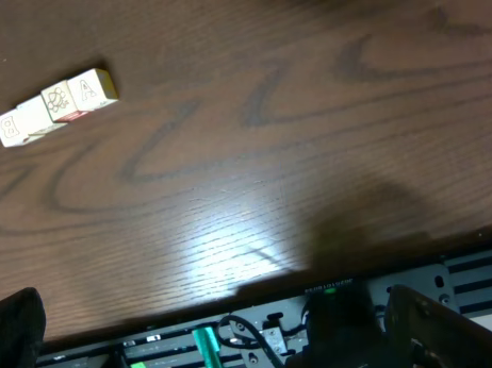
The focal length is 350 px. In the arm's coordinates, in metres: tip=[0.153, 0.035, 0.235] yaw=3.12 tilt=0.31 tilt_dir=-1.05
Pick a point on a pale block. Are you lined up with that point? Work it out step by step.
Pale block: pixel (38, 123)
Where the gripper would land: (251, 185)
Gap right in the image ~ -0.203 m
Gap up in the image ~ 0.059 m
Image right, in the arm's axes = (cos(yaw), sin(yaw)) = (cos(3.12), sin(3.12)) = (-1.000, 0.022)
Image up, in the arm's axes = (-sin(yaw), cos(yaw)) = (-0.022, -1.000)
Move = gap right * image right + gap up * image up = -0.203 * (-1.000, 0.022) + 0.059 * (-0.022, -1.000) = (0.202, -0.063) m
New position = tip + move = (0.153, 0.035) + (0.202, -0.063) = (0.355, -0.028) m
Distance to move = sqrt(0.202**2 + (-0.063)**2) = 0.212 m
Lined up (within 0.02 m)? 0.212 >= 0.02, so no
